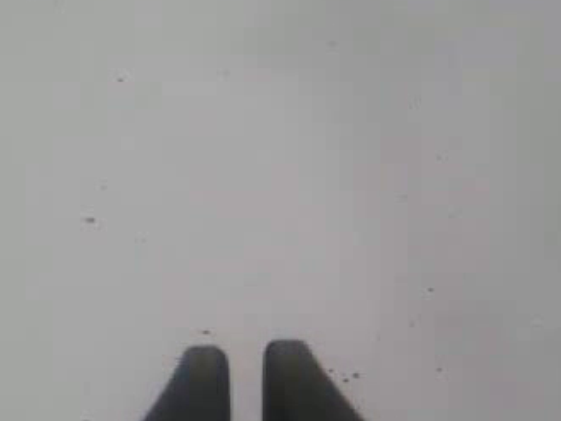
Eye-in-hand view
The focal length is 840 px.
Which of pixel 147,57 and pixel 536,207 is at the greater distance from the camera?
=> Pixel 536,207
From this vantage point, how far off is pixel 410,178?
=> 65.1cm
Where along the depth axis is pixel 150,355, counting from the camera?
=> 63.9cm
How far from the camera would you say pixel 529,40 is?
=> 64.7cm
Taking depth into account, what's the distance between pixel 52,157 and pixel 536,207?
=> 37.8cm
